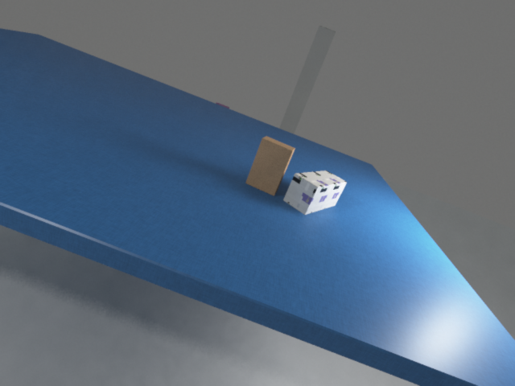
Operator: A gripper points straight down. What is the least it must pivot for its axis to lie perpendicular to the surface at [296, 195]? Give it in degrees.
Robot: about 90°
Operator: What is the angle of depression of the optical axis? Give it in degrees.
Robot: about 22°
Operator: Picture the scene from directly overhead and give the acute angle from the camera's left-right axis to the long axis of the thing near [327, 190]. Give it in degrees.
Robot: about 49°
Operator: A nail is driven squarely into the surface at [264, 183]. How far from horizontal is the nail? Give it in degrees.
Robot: about 0°
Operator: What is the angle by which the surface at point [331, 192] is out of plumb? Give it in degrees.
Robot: about 0°
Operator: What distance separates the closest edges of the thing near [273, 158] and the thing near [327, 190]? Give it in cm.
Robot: about 2.1cm
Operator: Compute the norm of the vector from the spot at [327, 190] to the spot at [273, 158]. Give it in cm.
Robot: about 12.3cm
